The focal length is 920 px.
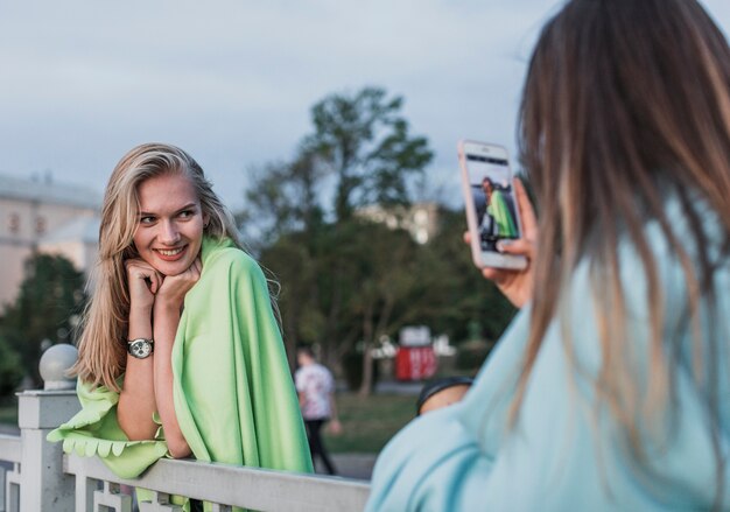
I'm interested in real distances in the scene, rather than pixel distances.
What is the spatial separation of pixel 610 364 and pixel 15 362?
36.8 metres

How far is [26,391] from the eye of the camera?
11.0 feet

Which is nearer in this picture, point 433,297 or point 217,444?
point 217,444

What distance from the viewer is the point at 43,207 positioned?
254 ft

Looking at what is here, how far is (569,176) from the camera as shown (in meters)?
1.28

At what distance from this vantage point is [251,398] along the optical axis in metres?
2.54

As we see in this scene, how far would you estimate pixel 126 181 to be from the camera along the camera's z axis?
270cm

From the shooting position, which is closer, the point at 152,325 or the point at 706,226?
the point at 706,226

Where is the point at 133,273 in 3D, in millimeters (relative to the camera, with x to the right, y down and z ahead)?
(-684, 52, 2719)

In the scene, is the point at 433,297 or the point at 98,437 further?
the point at 433,297

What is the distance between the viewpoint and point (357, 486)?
174 centimetres

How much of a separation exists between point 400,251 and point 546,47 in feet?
124

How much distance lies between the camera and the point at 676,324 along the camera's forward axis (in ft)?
3.92

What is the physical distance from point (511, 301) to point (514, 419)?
1.23 ft

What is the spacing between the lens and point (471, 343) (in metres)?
55.1

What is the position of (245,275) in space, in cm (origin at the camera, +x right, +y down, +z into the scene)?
(-34, 6, 259)

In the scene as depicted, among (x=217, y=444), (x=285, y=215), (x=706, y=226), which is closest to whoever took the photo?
(x=706, y=226)

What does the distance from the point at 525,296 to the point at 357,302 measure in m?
38.8

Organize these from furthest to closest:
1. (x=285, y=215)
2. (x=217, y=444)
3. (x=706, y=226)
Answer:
(x=285, y=215) > (x=217, y=444) > (x=706, y=226)

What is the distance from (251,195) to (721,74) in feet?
124

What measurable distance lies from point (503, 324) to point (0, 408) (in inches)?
1026

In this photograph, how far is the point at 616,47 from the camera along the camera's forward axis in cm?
134

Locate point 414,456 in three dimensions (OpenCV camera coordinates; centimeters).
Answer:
(7, 30, 137)
